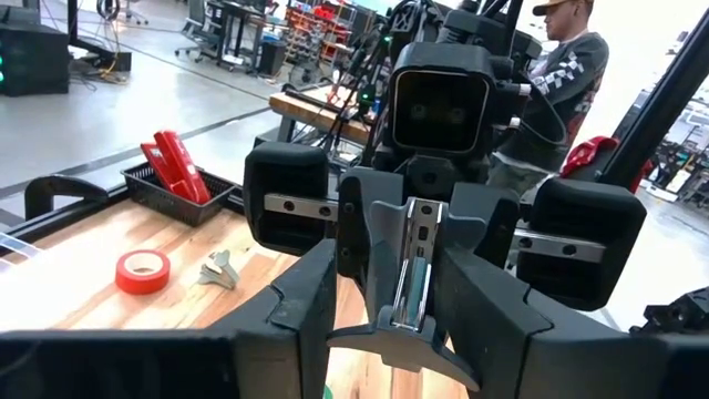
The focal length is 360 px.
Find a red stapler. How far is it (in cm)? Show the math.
Location: (166, 153)
Opposite edges: (159, 179), (191, 161)
Apparent size = sqrt((191 - 159)**2 + (179 - 161)**2) = 37 px
Physical size ~ 6.3 cm
Depth = focal length * physical size / apparent size = 360 * 6.3 / 37 = 61.3 cm
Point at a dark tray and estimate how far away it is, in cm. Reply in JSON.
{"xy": [151, 195], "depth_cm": 59.9}
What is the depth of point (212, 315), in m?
0.464
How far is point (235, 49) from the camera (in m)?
5.581
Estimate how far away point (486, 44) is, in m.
0.222
